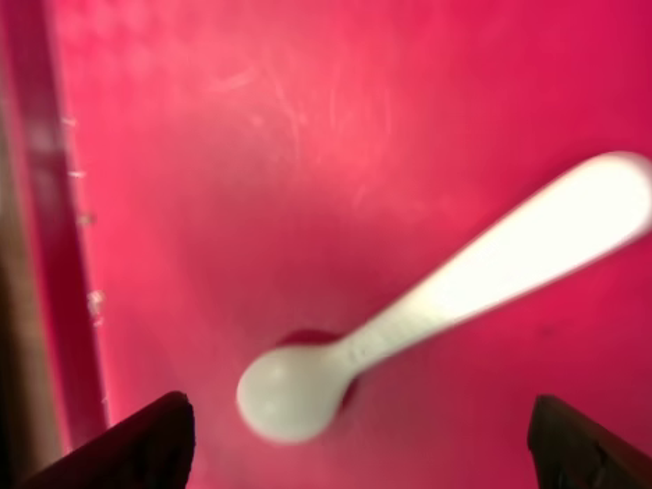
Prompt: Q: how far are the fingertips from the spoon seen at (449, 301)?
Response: Around 2 in

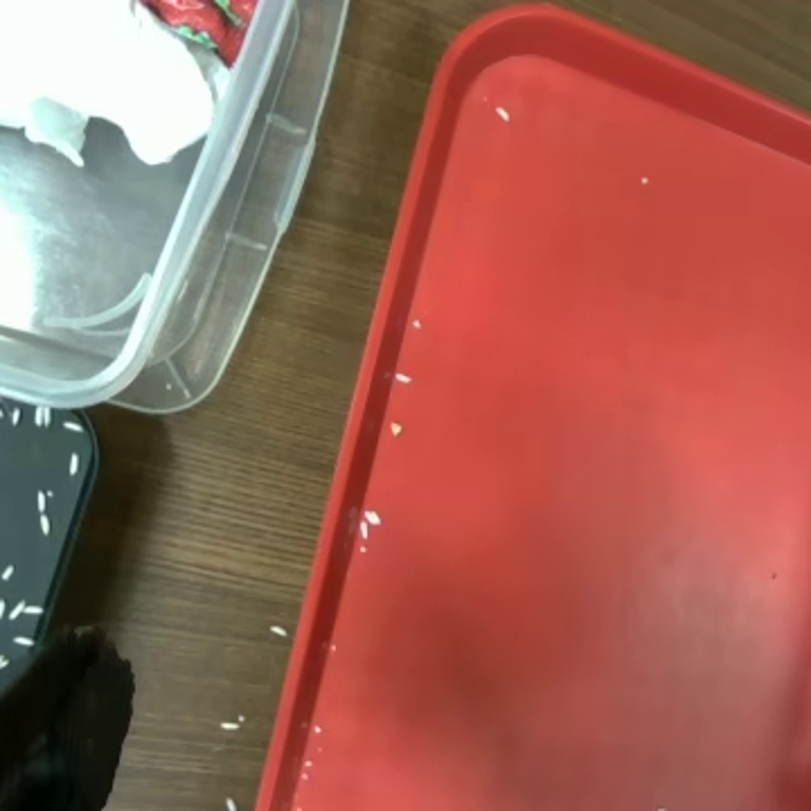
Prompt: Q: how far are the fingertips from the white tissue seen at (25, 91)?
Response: Around 9 in

